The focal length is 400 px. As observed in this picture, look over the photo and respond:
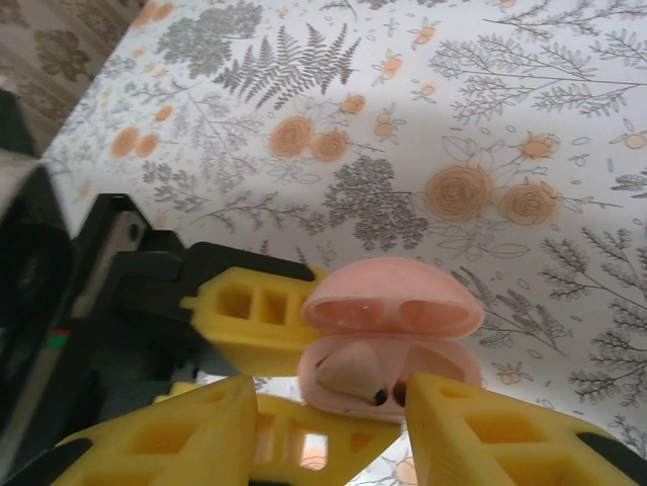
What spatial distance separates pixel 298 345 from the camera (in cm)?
11.3

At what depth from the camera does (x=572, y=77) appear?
0.246 metres

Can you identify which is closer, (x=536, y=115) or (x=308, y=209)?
(x=536, y=115)

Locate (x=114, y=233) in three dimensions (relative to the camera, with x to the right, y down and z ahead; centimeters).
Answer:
(-6.7, -0.3, 12.5)

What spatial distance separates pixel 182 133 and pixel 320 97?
5.99 inches

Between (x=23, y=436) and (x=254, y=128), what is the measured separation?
0.300m

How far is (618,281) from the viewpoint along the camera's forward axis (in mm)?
196

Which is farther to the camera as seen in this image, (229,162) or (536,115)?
(229,162)

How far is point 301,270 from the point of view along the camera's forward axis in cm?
12.3

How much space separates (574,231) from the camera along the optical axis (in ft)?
0.699

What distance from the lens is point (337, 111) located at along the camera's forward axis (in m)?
0.316

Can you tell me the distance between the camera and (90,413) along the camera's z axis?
9.7 centimetres

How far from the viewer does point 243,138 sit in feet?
1.151

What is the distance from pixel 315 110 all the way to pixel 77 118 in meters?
0.351

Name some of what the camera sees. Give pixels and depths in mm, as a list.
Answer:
- earbud [347, 370]: 101 mm
- charging case [389, 304]: 101 mm

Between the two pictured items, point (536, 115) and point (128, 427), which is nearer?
point (128, 427)

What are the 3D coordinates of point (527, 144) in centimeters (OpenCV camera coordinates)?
(12.4, -6.1, 24.2)

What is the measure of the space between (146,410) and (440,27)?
0.329m
